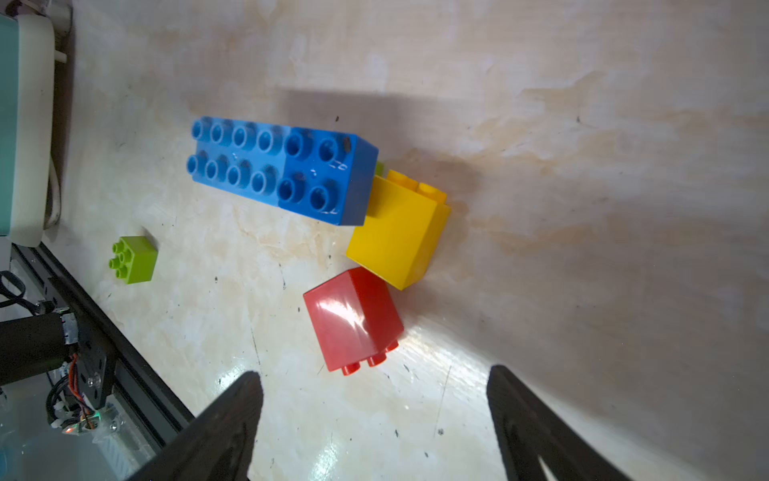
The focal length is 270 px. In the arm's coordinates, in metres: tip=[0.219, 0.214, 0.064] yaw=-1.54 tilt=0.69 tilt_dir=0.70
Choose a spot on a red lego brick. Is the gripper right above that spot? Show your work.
Red lego brick: pixel (351, 308)
Spot straight below the gripper: (423, 338)
Gap right in the picture ≈ -0.026 m
Gap up in the picture ≈ 0.018 m
Picture right, in the arm's axes = (cos(yaw), sin(yaw)) = (cos(-1.54), sin(-1.54)) = (0.031, -1.000)
Picture up, in the arm's axes = (-sin(yaw), cos(yaw)) = (1.000, 0.031)
Move = gap right × picture right + gap up × picture up = -0.026 × (0.031, -1.000) + 0.018 × (1.000, 0.031) = (0.017, 0.027) m
New position = tip + move = (0.219, 0.214) + (0.017, 0.027) = (0.236, 0.241) m
Distance to move = √(0.017² + 0.027²) = 0.032 m
Lined up (within 0.02 m)? 0.032 ≥ 0.02, so no
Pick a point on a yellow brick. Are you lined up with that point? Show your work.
Yellow brick: pixel (393, 243)
Spot straight below the gripper: (423, 338)
Gap right in the picture ≈ -0.004 m
Gap up in the picture ≈ 0.047 m
Picture right, in the arm's axes = (cos(yaw), sin(yaw)) = (cos(-1.54), sin(-1.54)) = (0.031, -1.000)
Picture up, in the arm's axes = (-sin(yaw), cos(yaw)) = (1.000, 0.031)
Move = gap right × picture right + gap up × picture up = -0.004 × (0.031, -1.000) + 0.047 × (1.000, 0.031) = (0.047, 0.005) m
New position = tip + move = (0.219, 0.214) + (0.047, 0.005) = (0.266, 0.219) m
Distance to move = √(0.047² + 0.005²) = 0.047 m
Lined up (within 0.02 m)? 0.047 ≥ 0.02, so no
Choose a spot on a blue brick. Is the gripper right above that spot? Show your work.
Blue brick: pixel (305, 171)
Spot straight below the gripper: (423, 338)
Gap right in the picture ≈ -0.029 m
Gap up in the picture ≈ 0.073 m
Picture right, in the arm's axes = (cos(yaw), sin(yaw)) = (cos(-1.54), sin(-1.54)) = (0.031, -1.000)
Picture up, in the arm's axes = (-sin(yaw), cos(yaw)) = (1.000, 0.031)
Move = gap right × picture right + gap up × picture up = -0.029 × (0.031, -1.000) + 0.073 × (1.000, 0.031) = (0.072, 0.031) m
New position = tip + move = (0.219, 0.214) + (0.072, 0.031) = (0.291, 0.245) m
Distance to move = √(0.072² + 0.031²) = 0.078 m
Lined up (within 0.02 m)? 0.078 ≥ 0.02, so no
